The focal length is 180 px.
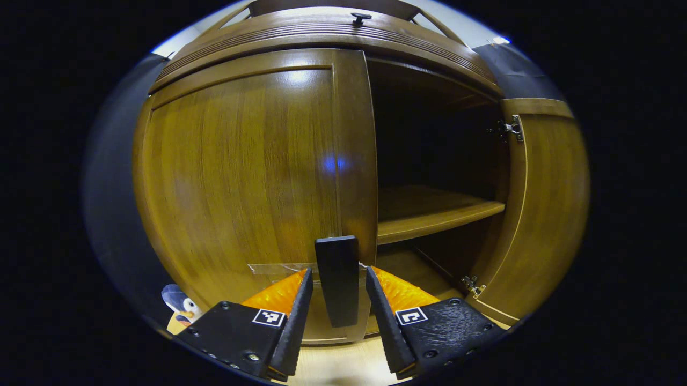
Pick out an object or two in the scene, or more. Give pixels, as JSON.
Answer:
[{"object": "small penguin toy", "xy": [182, 306]}, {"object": "dark knob", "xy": [360, 17]}, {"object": "shelf", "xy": [435, 214]}]

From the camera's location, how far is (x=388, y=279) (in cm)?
10.9

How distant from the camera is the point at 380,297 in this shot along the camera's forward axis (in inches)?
3.49
